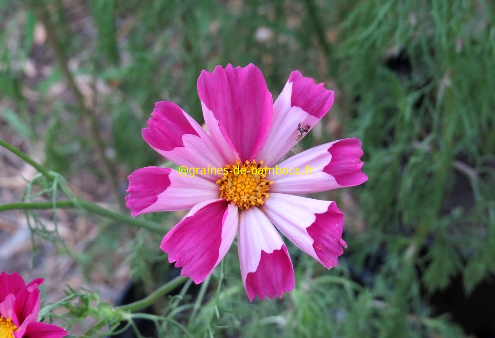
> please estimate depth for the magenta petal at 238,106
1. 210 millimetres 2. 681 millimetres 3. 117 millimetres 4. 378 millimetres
1
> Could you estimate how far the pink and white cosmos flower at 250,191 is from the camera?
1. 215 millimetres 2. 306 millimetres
1
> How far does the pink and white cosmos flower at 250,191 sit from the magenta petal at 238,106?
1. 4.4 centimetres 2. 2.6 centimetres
2
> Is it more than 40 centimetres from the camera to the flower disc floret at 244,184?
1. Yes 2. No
2
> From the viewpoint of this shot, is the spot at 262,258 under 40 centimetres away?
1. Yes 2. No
1
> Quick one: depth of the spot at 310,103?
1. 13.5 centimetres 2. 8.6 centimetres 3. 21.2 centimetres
3
